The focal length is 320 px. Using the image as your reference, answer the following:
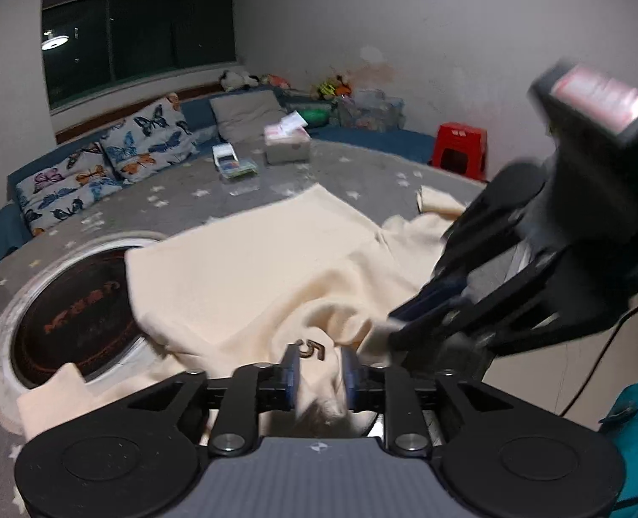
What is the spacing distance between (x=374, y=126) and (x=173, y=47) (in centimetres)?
214.9

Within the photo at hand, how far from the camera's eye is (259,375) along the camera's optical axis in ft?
0.317

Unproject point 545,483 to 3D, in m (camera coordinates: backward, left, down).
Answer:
(-0.035, -0.043, 0.041)

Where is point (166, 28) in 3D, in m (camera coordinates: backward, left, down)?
(-2.140, 1.461, -2.250)

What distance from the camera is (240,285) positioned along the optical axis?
288 millimetres

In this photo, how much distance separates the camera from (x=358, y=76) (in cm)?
221.5

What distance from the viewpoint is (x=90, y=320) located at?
10.48 inches

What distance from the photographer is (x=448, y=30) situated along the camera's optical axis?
1.579 meters

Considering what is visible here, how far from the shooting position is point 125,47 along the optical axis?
1937 millimetres

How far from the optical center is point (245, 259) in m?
0.318

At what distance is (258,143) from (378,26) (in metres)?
1.952

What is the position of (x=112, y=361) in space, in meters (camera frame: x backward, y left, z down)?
(-0.222, 0.183, 0.088)

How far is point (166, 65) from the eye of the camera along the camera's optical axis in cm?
234.4

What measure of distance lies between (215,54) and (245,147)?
9.447 feet

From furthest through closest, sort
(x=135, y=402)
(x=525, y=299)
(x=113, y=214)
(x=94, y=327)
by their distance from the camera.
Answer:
1. (x=113, y=214)
2. (x=94, y=327)
3. (x=525, y=299)
4. (x=135, y=402)

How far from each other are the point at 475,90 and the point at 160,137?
212.1 cm

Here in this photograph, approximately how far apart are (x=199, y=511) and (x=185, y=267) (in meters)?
0.302

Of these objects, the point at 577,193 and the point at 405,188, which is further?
the point at 405,188

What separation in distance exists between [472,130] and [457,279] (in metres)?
1.882

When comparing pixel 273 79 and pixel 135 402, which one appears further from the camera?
pixel 273 79

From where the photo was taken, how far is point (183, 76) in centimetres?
232.0

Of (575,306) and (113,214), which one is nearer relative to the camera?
(575,306)

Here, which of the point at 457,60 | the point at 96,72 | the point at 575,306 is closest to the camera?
the point at 575,306
